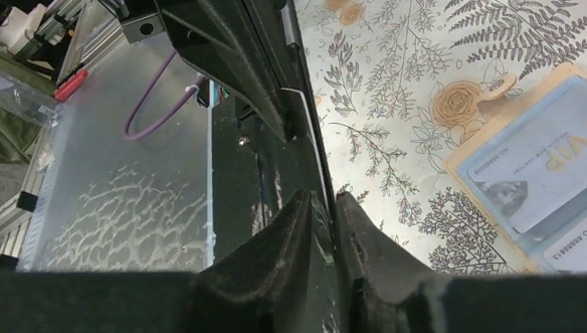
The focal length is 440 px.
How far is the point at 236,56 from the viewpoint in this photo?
164mm

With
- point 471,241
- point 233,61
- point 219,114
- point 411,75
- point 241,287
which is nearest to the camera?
point 241,287

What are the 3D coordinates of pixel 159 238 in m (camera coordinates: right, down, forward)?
(-0.137, 0.074, 0.461)

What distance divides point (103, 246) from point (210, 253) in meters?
0.194

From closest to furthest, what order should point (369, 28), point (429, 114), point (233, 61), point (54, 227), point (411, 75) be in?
point (233, 61), point (429, 114), point (411, 75), point (369, 28), point (54, 227)

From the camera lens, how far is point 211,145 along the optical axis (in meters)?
0.474

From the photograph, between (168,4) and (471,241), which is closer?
(168,4)

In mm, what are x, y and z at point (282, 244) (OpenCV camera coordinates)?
(-2, 17, 95)

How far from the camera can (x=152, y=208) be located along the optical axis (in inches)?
19.49

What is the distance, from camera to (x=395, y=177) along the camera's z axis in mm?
315

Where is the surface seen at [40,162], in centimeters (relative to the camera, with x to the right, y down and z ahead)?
(-44.3, -0.8, 79.3)

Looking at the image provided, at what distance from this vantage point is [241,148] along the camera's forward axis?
0.438m

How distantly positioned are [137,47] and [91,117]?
14.0 cm

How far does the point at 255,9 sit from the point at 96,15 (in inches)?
40.03

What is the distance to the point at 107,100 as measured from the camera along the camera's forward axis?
28.82 inches

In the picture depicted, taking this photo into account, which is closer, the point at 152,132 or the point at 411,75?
the point at 411,75

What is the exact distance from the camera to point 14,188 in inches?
80.27

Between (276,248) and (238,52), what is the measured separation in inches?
3.58

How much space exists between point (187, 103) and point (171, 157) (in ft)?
0.255

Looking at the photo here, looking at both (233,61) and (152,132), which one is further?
(152,132)

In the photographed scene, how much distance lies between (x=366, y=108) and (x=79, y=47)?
844 millimetres

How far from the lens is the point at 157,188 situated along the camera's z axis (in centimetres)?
50.8

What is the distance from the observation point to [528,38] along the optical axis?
11.61 inches
